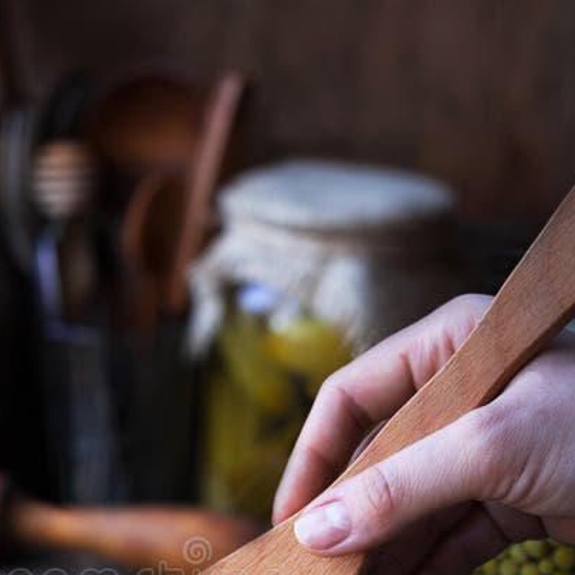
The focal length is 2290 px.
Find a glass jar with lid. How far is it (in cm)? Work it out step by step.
Location: (304, 303)
Endpoints: (202, 496), (386, 169)
Span in the image = sqrt((386 - 202)^2 + (496 - 169)^2) = 375 px
Actual span ≈ 18.0 cm
Distance = focal length * actual span / span in the image = 2290 * 18.0 / 375 = 109.9 cm
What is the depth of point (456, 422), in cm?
66.3
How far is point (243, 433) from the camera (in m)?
1.124
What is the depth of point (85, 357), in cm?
118.9
